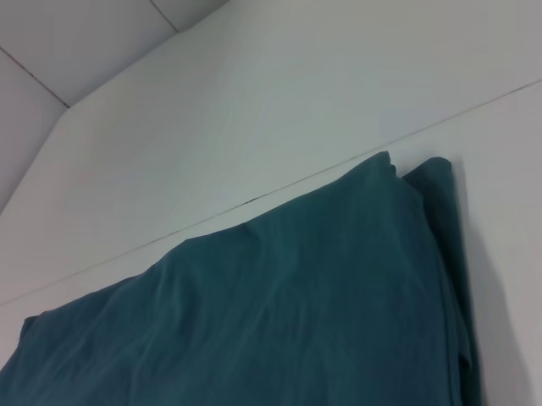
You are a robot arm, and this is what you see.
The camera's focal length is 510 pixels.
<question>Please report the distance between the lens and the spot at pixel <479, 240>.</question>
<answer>approximately 31.9 cm</answer>
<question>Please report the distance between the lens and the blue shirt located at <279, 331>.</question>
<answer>approximately 36.8 cm</answer>
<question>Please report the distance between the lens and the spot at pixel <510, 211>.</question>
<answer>approximately 31.9 cm</answer>
